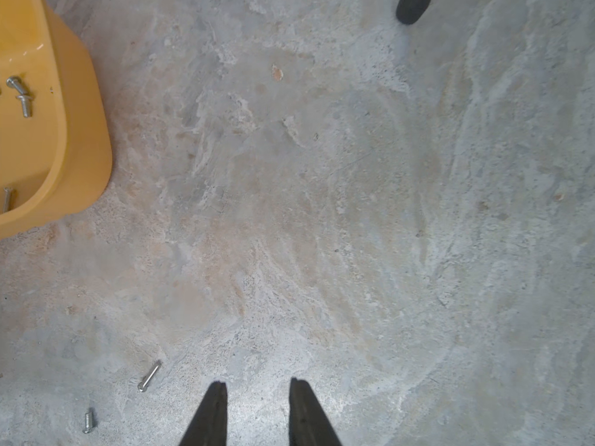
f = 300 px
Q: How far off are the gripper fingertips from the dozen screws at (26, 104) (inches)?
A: 11.6 in
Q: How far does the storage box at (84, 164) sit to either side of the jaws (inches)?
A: 4.7 in to the left
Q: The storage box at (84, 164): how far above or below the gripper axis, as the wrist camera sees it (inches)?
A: 1.2 in up
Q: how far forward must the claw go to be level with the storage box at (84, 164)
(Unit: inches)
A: 5.3 in
